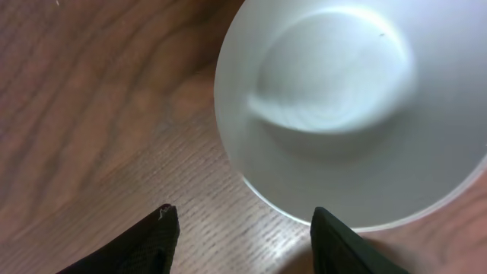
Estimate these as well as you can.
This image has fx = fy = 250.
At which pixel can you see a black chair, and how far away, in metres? This image doesn't seem to have a black chair in it.
